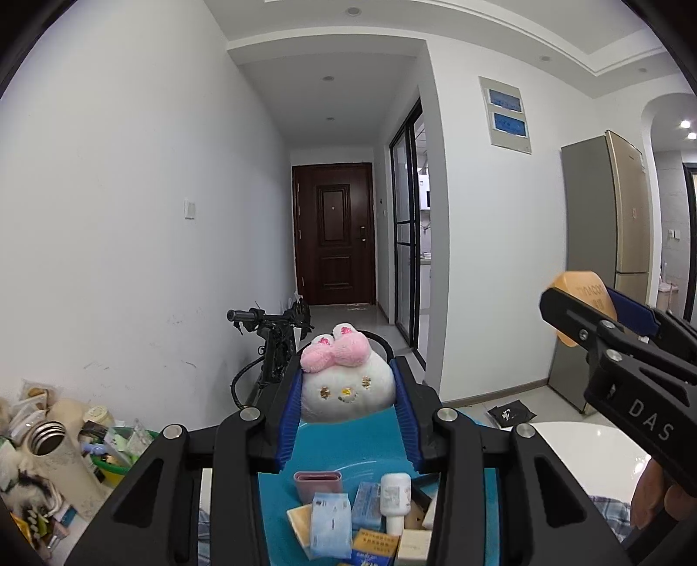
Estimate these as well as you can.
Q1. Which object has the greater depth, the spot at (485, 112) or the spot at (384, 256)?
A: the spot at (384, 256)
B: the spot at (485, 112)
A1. A

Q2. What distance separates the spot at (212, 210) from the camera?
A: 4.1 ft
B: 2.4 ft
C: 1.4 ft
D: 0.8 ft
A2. A

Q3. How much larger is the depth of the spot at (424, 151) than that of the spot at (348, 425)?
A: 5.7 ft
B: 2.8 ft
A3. A

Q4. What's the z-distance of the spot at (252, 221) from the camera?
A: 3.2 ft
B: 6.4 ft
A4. B

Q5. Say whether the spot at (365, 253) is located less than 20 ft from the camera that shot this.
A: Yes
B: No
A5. A

